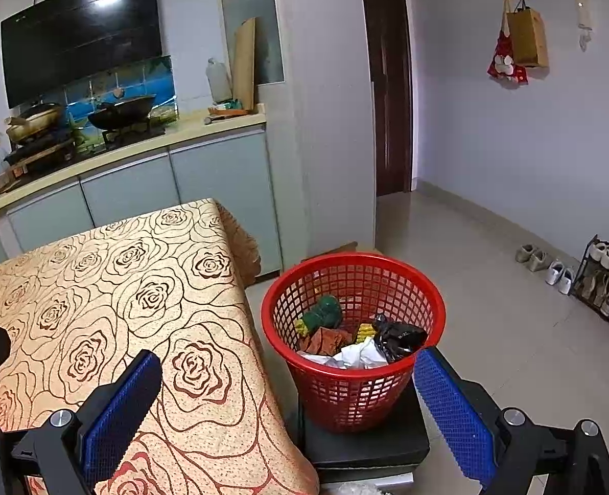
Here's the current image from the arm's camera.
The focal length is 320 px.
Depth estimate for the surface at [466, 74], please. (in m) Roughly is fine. 1.6 meters.
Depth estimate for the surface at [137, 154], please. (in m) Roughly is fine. 1.0 meters.
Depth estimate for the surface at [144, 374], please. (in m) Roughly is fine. 0.1 meters.
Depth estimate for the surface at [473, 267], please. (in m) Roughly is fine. 1.5 meters.
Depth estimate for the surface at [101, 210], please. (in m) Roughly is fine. 1.0 meters.
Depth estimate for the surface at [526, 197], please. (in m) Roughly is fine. 1.5 meters.
